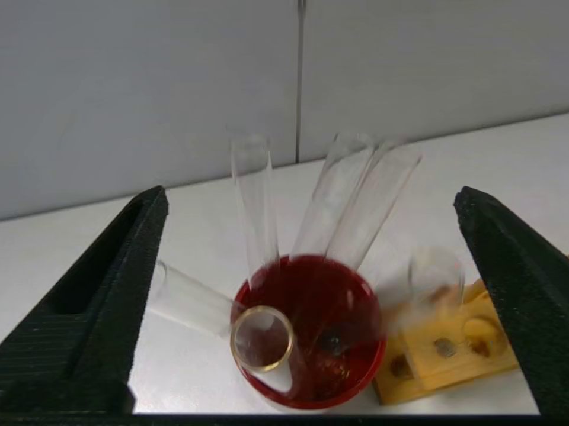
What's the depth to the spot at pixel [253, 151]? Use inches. Approx. 13.9 inches.
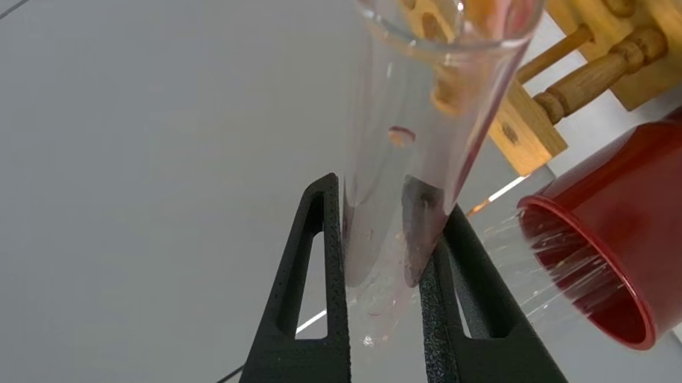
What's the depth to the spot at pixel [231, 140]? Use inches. Approx. 16.8 inches.
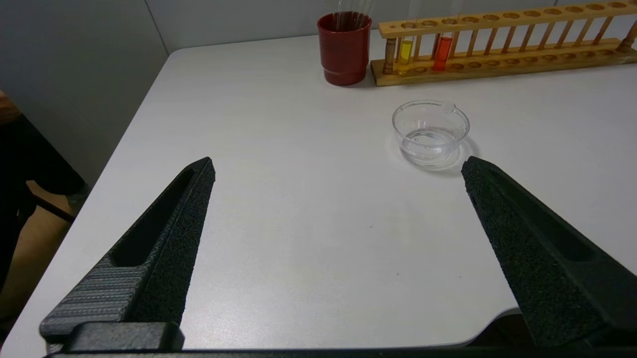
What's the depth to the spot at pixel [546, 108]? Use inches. Approx. 17.1 inches.
